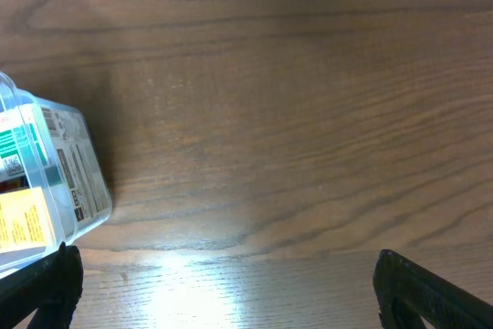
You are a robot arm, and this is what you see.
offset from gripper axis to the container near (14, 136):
137 mm to the left and 9 mm up
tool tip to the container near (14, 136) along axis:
105 mm
